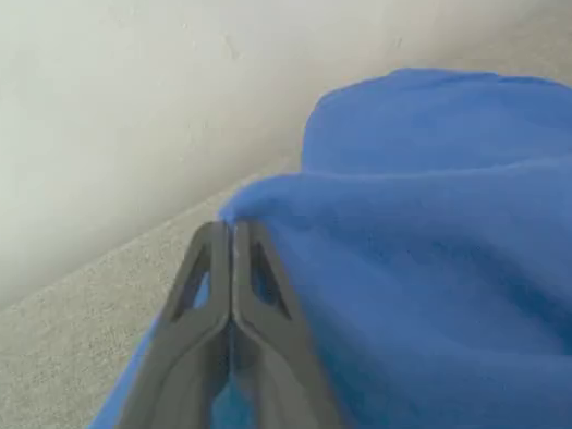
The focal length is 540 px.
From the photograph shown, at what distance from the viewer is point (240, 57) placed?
30.8 cm

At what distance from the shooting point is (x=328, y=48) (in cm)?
33.2

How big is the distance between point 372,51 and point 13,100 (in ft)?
0.720

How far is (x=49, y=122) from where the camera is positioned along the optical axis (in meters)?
0.286

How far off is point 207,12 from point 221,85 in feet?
0.168

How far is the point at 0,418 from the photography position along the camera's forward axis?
0.676 ft

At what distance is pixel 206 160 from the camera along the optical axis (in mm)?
360

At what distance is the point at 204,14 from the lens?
0.907ft

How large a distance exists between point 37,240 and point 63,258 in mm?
28

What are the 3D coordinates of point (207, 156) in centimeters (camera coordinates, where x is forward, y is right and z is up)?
(35.7, -5.3, 3.9)

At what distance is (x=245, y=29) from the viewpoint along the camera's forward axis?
11.63 inches

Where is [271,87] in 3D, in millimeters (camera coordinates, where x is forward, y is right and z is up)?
(336, -9, 80)

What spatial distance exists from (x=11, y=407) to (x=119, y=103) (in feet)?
0.537

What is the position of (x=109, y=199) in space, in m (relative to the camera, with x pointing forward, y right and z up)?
(0.350, -0.117, 0.009)

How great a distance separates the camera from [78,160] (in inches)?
12.41

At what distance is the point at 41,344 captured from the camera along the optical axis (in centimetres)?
22.4
